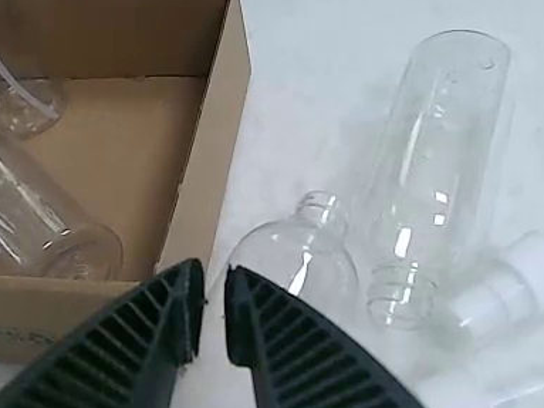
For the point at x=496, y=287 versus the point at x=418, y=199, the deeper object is the point at x=418, y=199.
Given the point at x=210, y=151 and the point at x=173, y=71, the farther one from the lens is the point at x=173, y=71.
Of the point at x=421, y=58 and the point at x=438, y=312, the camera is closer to the point at x=438, y=312.
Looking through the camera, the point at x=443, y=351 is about 8.2in away.
